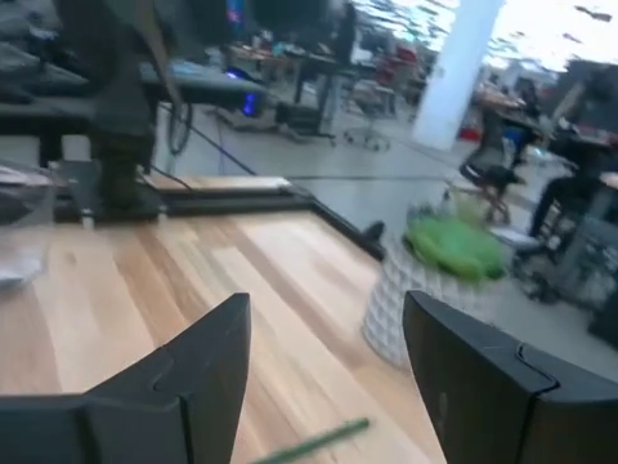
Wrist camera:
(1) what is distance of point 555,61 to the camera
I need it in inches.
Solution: approximately 195.1 in
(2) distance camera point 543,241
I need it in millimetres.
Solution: approximately 3281 mm
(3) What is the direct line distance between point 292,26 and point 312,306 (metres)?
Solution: approximately 0.379 m
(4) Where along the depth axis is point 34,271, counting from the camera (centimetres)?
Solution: approximately 45.4 cm
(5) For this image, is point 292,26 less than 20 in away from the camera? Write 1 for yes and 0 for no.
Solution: 1
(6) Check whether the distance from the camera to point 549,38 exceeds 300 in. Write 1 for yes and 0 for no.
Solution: 0
